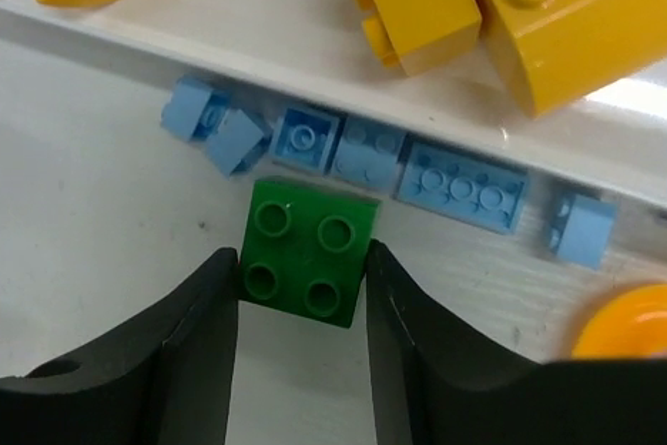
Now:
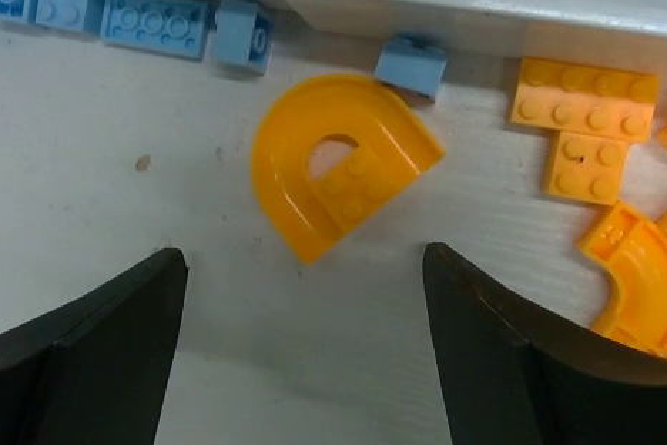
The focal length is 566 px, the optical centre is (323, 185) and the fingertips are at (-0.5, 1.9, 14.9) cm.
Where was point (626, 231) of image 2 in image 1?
out of view
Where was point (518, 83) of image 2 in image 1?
out of view
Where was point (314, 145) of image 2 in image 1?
[648, 352]
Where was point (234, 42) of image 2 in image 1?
[587, 243]
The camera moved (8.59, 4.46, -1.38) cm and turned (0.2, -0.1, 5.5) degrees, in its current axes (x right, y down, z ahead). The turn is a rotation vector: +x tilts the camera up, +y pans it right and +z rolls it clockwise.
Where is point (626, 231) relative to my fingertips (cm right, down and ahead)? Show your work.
Match in image 1: out of view, so can't triangulate
Depth by eye ≈ 13.6 cm
Right of the camera = (x − centre x) × depth / focal length = (626 − 323) × 13.6 / 566 = 7.3 cm
Down from the camera = (y − centre y) × depth / focal length = (231 − 185) × 13.6 / 566 = 1.1 cm
Offset = (right, down, depth) − fingertips = (7.3, 1.1, 13.6) − (-0.5, 1.9, 14.9) = (7.8, -0.8, -1.3) cm
Between the fingers? no
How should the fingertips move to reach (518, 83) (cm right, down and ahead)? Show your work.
Match in image 1: out of view, so can't triangulate
Depth by eye ≈ 13.8 cm
Right of the camera = (x − centre x) × depth / focal length = (518 − 323) × 13.8 / 566 = 4.8 cm
Down from the camera = (y − centre y) × depth / focal length = (83 − 185) × 13.8 / 566 = -2.5 cm
Offset = (right, down, depth) − fingertips = (4.8, -2.5, 13.8) − (-0.5, 1.9, 14.9) = (5.3, -4.4, -1.1) cm
Between the fingers? no
